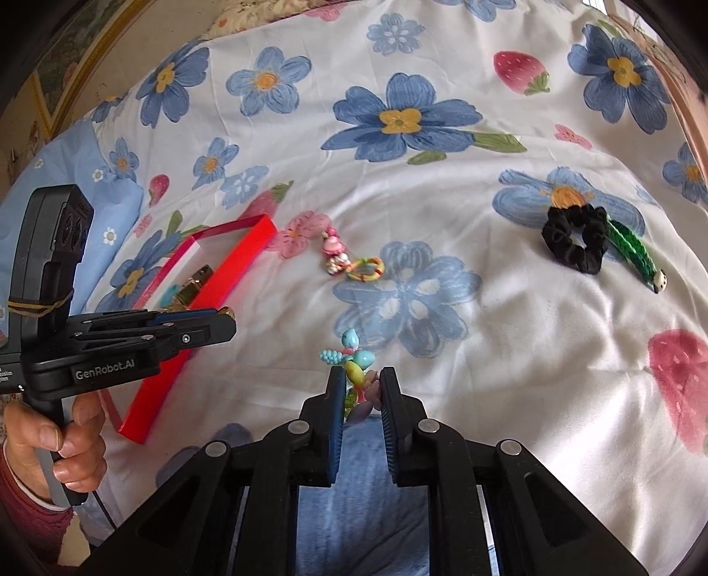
Q1. Would the spot at pixel (156, 130) be farther from the viewpoint than the spot at pixel (175, 406)?
A1. Yep.

Q2. whether the spot at pixel (234, 108) is farther from the viewer than the spot at pixel (185, 485)
A2. Yep.

Q3. How far is the spot at pixel (284, 388) from where the picture was taken? Report lengths in metres. A rough figure will do.
A3. 0.17

Q4. Of the two, the spot at pixel (498, 137) and the spot at pixel (282, 180), which is closest to the camera?
A4. spot at pixel (498, 137)

Q5. How far apart, point to point, are the spot at pixel (175, 406) and the spot at pixel (282, 180)? Report lengths in metres. A rough figure will do.
A5. 0.37

